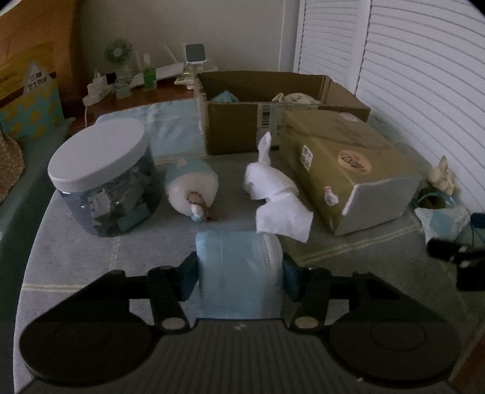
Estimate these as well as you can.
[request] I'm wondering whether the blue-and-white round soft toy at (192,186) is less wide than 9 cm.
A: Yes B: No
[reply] A
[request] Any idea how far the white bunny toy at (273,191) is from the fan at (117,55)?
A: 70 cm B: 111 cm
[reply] A
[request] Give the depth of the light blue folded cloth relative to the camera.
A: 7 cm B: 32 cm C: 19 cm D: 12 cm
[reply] D
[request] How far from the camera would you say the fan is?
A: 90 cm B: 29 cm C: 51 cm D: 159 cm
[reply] C
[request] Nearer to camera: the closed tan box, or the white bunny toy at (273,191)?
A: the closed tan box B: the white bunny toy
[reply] A
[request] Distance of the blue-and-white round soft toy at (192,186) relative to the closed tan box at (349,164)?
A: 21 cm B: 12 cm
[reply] B
